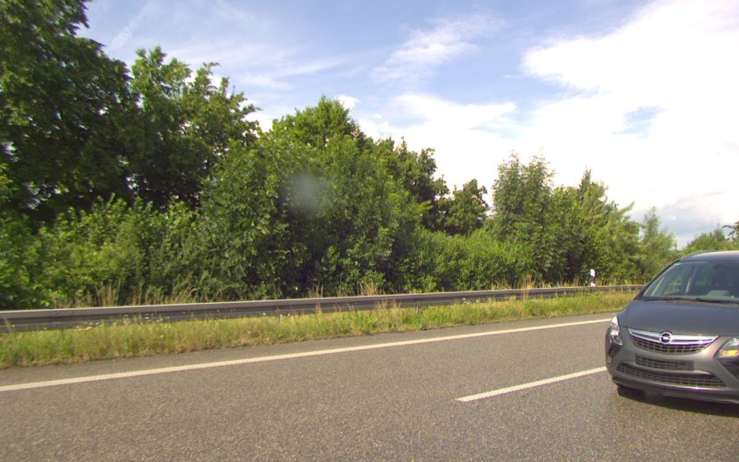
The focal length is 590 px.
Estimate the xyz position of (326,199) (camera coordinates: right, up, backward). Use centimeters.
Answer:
(-132, 93, -1855)

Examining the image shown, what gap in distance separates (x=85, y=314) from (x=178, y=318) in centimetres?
153

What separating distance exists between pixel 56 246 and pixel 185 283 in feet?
9.45

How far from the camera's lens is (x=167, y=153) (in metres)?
19.3

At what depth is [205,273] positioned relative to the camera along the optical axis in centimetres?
1385

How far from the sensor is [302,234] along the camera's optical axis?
16050mm

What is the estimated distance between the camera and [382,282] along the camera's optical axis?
54.1 feet

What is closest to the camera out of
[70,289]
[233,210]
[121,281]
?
[70,289]

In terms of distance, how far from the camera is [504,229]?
2356 cm

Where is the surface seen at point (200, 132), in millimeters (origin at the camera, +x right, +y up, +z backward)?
(-5966, 3342, -21187)

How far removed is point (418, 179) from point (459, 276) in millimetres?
10149

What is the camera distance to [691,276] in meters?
7.95

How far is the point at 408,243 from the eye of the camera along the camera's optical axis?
18.6 meters

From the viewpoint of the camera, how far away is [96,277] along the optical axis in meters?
12.5

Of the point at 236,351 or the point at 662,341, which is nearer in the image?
the point at 662,341

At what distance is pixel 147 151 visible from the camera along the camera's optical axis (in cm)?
1885

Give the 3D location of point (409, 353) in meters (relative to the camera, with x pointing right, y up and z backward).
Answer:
(0.65, -1.90, -9.52)

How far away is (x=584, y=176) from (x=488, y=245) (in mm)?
15555

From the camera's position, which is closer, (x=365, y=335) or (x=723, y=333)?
(x=723, y=333)

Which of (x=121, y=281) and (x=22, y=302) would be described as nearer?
(x=22, y=302)

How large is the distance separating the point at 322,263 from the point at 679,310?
11.4 m

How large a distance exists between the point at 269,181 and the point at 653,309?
400 inches

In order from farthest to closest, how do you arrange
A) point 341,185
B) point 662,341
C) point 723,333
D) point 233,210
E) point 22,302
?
1. point 341,185
2. point 233,210
3. point 22,302
4. point 662,341
5. point 723,333
